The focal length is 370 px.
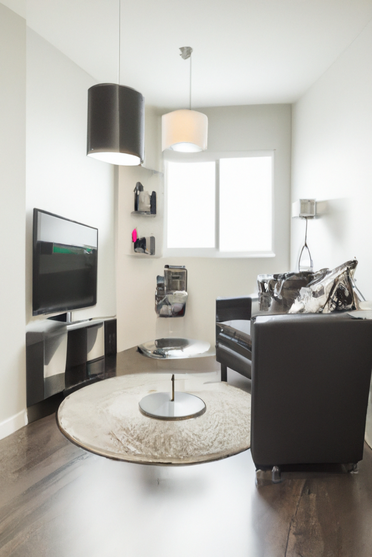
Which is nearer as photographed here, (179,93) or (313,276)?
(313,276)

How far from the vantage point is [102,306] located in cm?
387

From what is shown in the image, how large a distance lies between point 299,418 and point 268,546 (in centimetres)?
55

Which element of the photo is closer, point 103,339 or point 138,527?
point 138,527

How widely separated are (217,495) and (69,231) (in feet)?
7.04

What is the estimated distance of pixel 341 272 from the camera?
2160 millimetres

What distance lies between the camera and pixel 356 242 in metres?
2.82

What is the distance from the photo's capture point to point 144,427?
7.12ft

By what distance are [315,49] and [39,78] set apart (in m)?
2.24

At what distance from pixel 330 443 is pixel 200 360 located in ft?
7.04

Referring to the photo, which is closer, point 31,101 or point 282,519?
point 282,519

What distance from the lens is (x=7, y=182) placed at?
221 cm

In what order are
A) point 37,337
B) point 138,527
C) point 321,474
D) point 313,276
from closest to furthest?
1. point 138,527
2. point 321,474
3. point 37,337
4. point 313,276

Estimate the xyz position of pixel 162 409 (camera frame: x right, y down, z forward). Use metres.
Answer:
(-0.15, 0.83, 2.36)

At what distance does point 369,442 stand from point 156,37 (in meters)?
3.19

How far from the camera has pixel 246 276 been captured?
4363 mm

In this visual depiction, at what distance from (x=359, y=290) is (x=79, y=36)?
9.49ft

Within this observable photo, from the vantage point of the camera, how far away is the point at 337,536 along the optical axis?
1371mm

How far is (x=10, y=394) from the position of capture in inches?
88.6

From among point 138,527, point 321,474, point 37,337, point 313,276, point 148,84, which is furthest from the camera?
point 148,84

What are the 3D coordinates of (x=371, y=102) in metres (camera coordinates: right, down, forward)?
(1.29, -1.22, 2.57)

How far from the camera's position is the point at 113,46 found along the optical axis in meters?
3.05

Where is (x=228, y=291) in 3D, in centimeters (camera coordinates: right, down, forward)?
(50, 15, 438)
